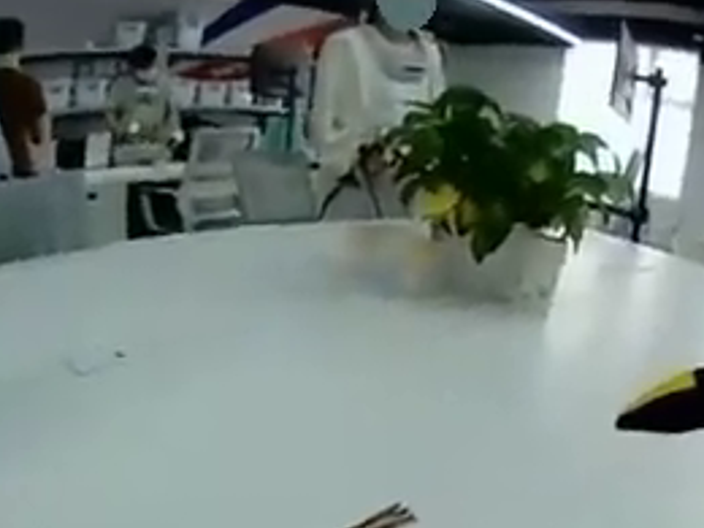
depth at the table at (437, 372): 0.58 metres
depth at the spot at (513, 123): 0.83 metres
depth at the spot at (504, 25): 5.97 metres
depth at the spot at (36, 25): 4.91 metres
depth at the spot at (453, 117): 0.86 metres
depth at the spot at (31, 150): 2.42 metres
